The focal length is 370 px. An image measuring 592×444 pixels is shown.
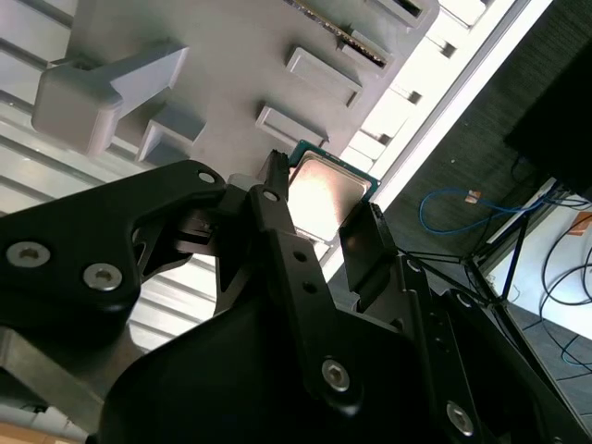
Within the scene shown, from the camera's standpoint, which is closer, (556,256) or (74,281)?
(74,281)

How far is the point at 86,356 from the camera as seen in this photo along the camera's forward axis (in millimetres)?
64

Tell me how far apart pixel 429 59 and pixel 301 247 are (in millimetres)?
242

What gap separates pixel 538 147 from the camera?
1.064 metres

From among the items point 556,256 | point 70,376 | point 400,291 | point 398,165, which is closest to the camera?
point 70,376

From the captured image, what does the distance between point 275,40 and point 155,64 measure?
9.0 cm

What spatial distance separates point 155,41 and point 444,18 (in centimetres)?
20.7

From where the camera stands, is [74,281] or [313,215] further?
[313,215]

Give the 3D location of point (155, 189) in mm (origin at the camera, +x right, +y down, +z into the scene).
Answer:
(-36, -8, 95)

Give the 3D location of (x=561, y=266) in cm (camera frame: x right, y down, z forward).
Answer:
(95.7, 16.8, 129.9)

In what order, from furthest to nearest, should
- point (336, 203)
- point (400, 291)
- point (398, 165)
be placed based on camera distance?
point (398, 165) > point (336, 203) > point (400, 291)

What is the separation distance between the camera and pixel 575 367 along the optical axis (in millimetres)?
1805

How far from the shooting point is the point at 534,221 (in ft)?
3.914

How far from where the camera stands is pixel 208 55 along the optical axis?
266mm

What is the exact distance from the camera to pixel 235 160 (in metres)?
0.309

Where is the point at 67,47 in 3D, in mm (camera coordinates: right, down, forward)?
(-168, -127, 266)

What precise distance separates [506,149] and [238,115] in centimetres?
119.2

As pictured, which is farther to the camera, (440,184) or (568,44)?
(440,184)

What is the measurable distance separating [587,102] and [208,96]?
1.125 meters

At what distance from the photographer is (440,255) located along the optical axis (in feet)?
4.697

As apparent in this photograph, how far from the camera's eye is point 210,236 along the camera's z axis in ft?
0.362

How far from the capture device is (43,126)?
0.498 ft

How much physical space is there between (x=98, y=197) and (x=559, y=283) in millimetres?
1643
